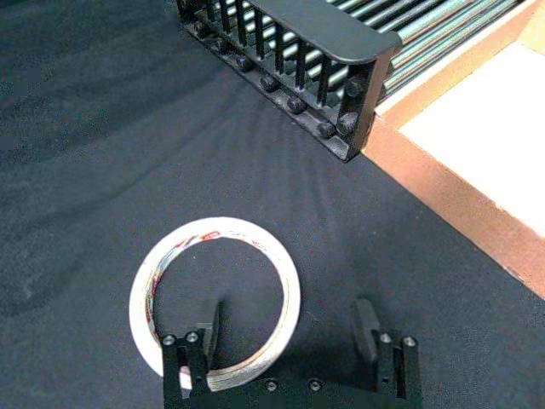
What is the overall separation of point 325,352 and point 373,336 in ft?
0.095

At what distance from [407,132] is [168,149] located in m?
0.176

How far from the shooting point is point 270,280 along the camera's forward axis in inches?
7.61

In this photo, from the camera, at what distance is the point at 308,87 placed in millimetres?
245

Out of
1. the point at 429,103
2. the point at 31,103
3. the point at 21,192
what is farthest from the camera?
the point at 31,103

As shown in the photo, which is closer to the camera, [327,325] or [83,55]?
[327,325]

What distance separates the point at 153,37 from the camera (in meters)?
0.316

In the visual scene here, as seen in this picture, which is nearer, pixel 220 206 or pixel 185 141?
pixel 220 206

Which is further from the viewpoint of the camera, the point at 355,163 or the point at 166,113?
the point at 166,113

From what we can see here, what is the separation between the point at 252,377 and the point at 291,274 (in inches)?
2.18

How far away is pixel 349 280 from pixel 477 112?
0.170 metres

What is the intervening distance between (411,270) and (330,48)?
5.08 inches

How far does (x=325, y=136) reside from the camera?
237mm

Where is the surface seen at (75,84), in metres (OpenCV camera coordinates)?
(-0.172, -0.107, 0.286)

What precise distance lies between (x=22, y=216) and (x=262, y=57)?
0.676 feet

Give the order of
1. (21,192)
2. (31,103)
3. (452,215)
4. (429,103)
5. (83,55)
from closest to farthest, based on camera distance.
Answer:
(452,215)
(21,192)
(429,103)
(31,103)
(83,55)

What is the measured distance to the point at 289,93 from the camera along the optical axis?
25.9cm

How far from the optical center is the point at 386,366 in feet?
0.476

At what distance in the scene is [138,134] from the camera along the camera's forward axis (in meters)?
0.255

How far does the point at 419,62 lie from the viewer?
0.217 meters

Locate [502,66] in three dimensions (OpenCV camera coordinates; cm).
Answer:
(19.0, -11.9, 27.7)

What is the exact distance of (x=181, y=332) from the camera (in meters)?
0.181

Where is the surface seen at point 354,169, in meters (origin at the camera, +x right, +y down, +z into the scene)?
(0.055, -0.028, 0.231)
